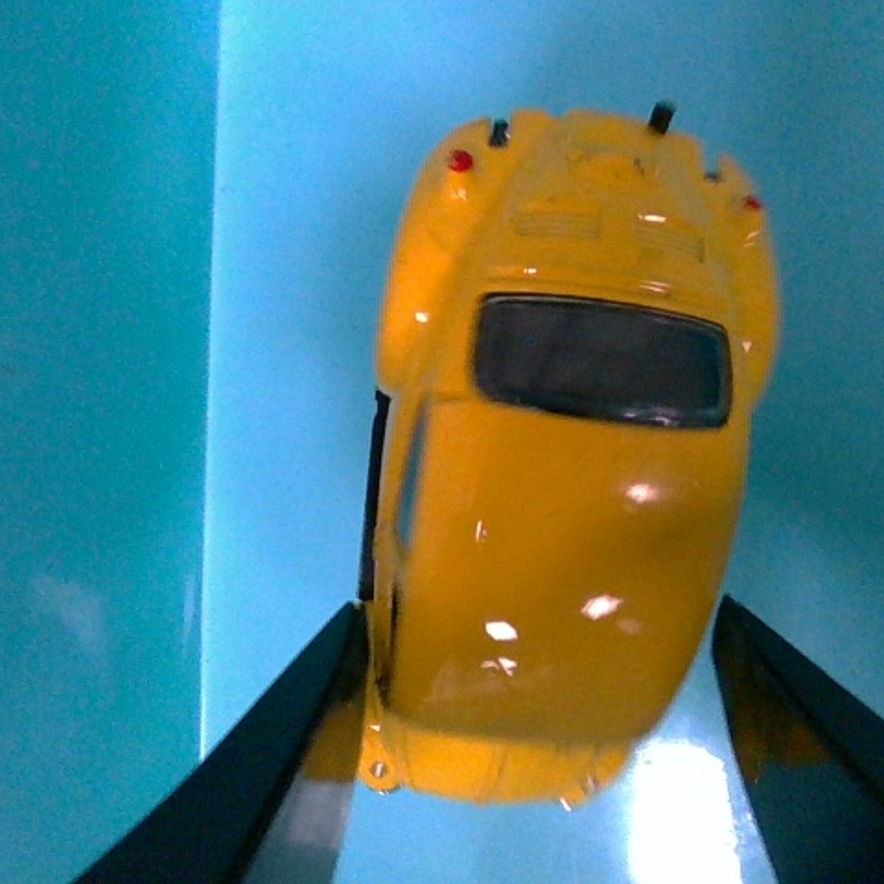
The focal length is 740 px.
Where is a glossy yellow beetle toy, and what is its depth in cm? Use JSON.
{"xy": [564, 463], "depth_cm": 7.7}
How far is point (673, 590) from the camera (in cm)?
8.2
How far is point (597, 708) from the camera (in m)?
0.085
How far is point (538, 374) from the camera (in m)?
0.077
